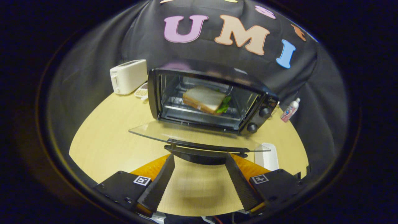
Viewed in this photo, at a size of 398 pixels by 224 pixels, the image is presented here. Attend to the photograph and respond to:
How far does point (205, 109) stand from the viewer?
0.283 m

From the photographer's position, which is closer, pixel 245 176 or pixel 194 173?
pixel 245 176

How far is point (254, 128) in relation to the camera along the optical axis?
11.52 inches

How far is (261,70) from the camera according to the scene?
58.9 centimetres

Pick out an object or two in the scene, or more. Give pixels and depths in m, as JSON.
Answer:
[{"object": "door", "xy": [174, 132], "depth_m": 0.313}]

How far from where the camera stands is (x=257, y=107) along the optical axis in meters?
0.247

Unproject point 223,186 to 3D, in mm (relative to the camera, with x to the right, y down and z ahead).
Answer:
(57, 207, 194)

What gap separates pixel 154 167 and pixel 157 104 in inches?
7.99

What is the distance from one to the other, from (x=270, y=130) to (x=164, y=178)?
0.502 m

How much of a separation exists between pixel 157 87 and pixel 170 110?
11.0 centimetres

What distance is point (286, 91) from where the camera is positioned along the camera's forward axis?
66.0cm

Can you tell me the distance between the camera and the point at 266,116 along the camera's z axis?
24.7 centimetres

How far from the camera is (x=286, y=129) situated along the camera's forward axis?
1.455 feet

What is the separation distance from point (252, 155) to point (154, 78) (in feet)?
1.270

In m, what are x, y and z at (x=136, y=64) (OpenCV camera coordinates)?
(-0.326, -0.294, 0.369)

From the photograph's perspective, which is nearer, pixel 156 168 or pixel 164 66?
pixel 156 168

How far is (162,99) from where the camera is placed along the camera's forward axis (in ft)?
0.842

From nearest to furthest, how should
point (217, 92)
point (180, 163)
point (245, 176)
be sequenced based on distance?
point (245, 176) → point (180, 163) → point (217, 92)
